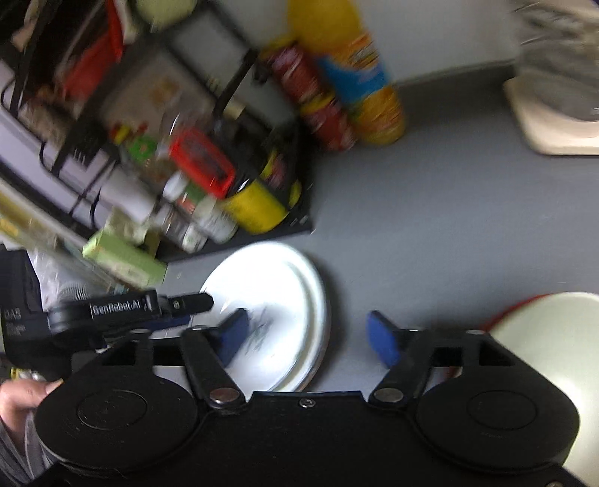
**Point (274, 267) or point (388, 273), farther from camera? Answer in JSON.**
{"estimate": "point (274, 267)"}

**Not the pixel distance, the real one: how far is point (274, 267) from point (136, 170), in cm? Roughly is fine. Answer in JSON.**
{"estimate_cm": 32}

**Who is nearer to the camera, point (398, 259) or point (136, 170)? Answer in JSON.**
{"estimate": "point (398, 259)"}

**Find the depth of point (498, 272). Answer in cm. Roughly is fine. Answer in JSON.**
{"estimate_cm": 23}

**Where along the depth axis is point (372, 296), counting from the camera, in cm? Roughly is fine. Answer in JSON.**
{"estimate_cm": 29}

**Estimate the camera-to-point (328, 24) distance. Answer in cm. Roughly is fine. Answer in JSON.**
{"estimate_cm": 24}

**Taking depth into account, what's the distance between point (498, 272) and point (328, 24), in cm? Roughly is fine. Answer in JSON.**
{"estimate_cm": 32}

